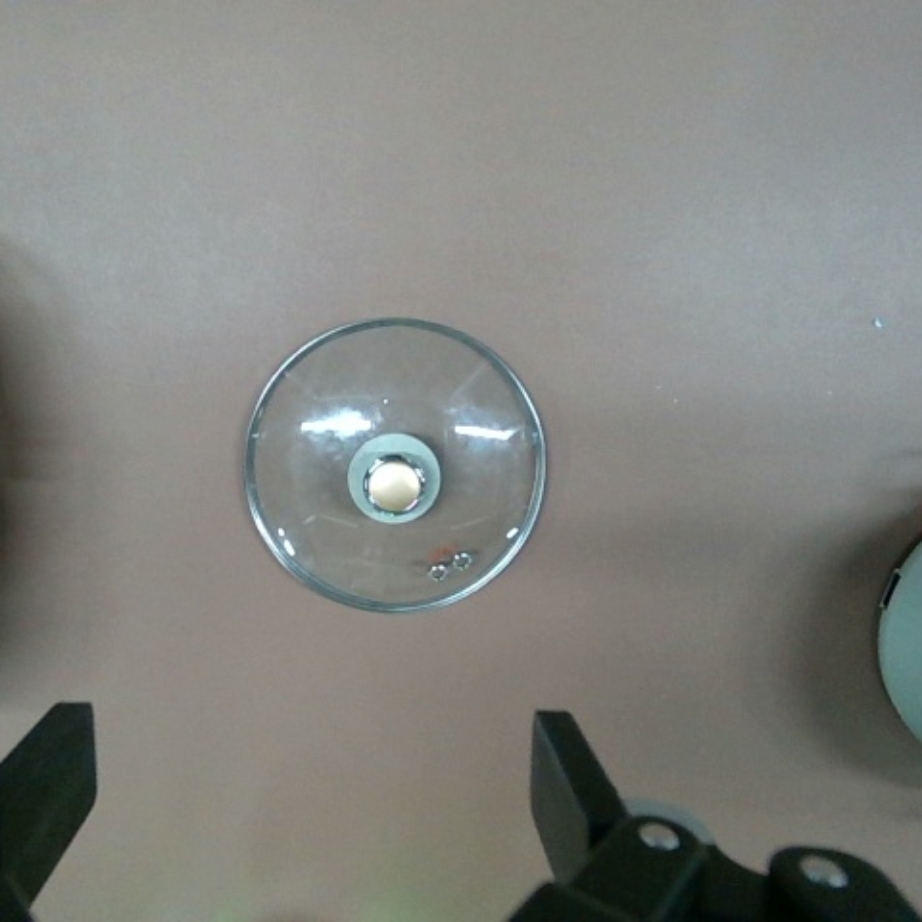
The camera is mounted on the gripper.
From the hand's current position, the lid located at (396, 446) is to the right.
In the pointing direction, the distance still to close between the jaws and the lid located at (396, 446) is 0.399 meters.
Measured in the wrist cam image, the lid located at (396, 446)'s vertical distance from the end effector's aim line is 0.044 meters up.
